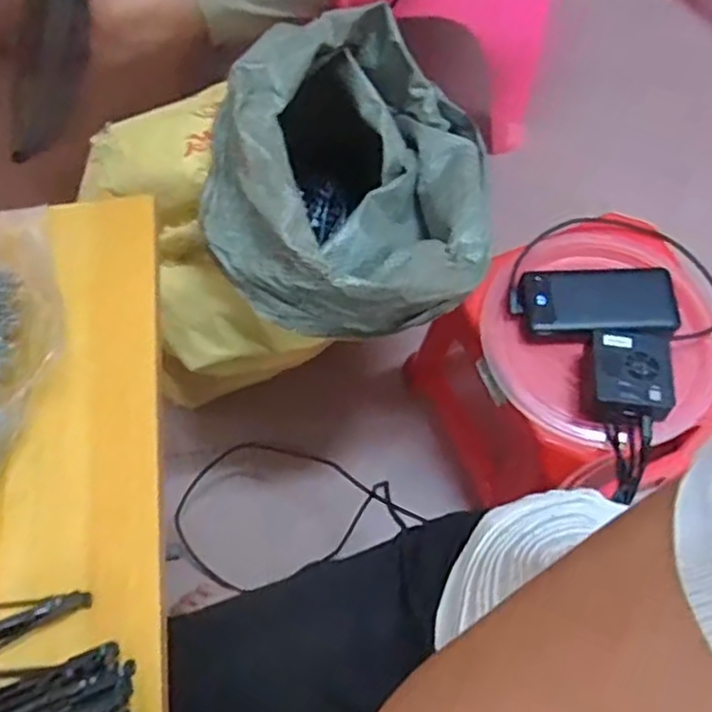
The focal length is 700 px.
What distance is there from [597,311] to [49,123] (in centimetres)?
84.8

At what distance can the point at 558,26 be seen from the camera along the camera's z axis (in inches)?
53.20

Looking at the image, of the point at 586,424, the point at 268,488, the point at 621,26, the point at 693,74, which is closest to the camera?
the point at 586,424

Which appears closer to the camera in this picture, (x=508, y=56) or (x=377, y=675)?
(x=377, y=675)

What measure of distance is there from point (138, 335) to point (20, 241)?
98 millimetres

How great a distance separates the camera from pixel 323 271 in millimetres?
529

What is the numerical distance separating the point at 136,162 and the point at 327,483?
48.9cm

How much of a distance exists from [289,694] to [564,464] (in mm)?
360

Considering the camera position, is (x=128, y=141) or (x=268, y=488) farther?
(x=268, y=488)

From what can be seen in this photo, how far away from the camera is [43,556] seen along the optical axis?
0.429m

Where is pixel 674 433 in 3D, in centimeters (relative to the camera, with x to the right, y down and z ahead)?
(34.4, 8.4, 75.4)

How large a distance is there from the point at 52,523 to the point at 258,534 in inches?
19.43

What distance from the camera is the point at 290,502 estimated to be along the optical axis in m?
0.942

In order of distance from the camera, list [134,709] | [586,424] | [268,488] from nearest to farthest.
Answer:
[134,709]
[586,424]
[268,488]

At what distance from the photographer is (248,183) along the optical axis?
22.56 inches

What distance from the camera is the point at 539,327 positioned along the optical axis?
701 millimetres

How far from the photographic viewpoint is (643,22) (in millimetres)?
1346

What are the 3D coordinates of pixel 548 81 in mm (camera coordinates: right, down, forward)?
(404, -577, 1466)

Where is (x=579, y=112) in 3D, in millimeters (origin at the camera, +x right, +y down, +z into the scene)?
(496, -540, 1549)

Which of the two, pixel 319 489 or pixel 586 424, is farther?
pixel 319 489

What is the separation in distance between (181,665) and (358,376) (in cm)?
57.3

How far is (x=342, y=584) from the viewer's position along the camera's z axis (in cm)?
51.0

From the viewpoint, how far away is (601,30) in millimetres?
1354
